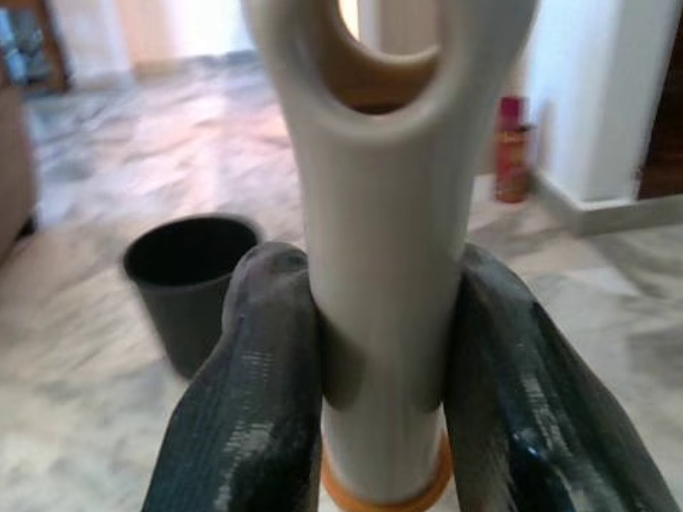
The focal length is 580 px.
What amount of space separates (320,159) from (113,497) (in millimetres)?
1089

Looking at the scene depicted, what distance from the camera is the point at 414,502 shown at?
108mm

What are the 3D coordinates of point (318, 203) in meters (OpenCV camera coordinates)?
(-0.003, -0.006, 0.069)

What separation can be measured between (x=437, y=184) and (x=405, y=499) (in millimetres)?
67

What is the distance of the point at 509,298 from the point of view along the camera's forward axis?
0.254 ft

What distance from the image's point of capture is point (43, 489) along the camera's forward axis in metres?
1.013

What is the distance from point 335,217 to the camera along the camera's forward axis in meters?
0.068

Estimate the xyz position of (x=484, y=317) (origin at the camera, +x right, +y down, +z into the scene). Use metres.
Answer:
(0.018, 0.008, 0.076)

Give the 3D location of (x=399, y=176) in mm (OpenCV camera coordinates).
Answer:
(6, -9, 63)

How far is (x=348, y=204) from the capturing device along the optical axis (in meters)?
0.066

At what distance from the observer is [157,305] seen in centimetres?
105.1

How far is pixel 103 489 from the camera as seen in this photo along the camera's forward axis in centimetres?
100.3

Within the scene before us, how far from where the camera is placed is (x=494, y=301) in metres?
0.077

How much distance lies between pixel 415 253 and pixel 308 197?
14mm

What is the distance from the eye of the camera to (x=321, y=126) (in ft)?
0.204
